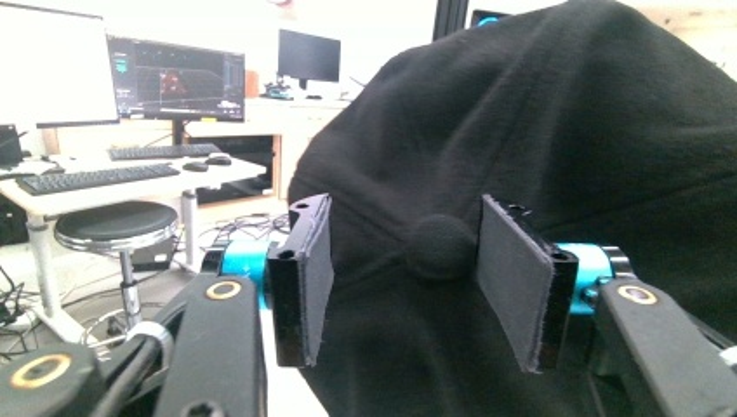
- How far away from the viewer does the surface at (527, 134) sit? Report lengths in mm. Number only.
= 155
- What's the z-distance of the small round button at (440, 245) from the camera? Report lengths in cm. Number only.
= 12.9
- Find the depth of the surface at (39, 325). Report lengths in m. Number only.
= 1.462
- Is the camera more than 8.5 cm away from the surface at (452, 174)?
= Yes
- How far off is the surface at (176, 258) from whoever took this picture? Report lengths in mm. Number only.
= 2035
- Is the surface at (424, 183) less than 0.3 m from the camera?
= Yes
